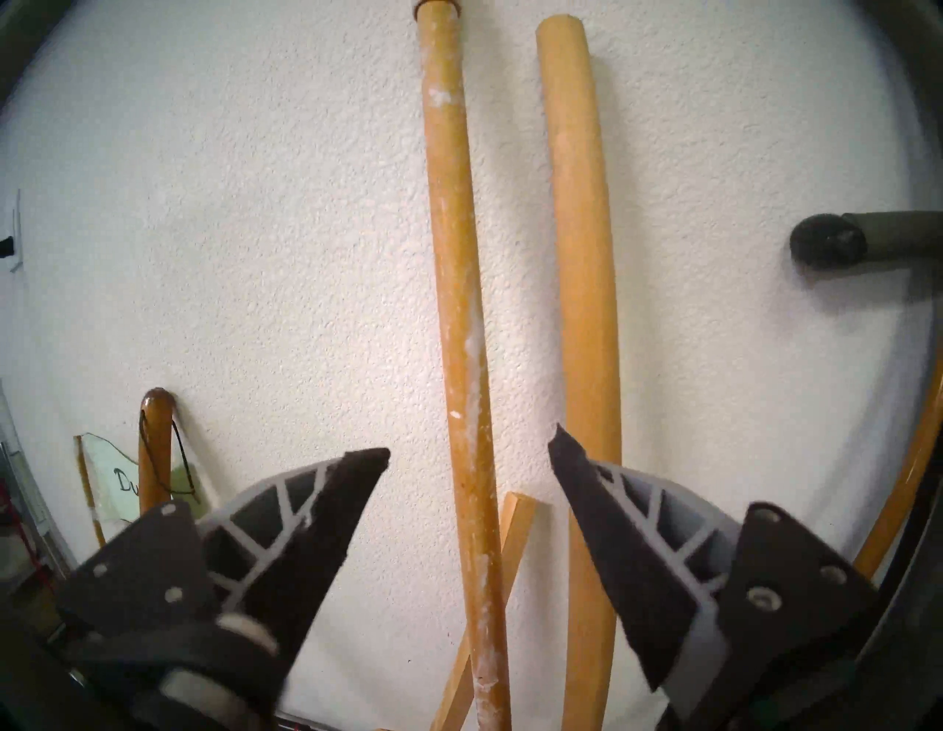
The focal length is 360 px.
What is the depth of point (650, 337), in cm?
24.1
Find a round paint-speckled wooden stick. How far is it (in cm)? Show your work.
Position in the image: (443, 95)
Edges: (443, 367), (486, 364)
Size in pixels = √((486 - 443)² + (367 - 364)²) = 43 px
Physical size ≈ 2.1 cm
Depth = focal length × physical size / size in pixels = 360 × 2.1 / 43 = 17.6 cm
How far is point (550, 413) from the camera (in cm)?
26.8
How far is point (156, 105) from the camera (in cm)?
24.4
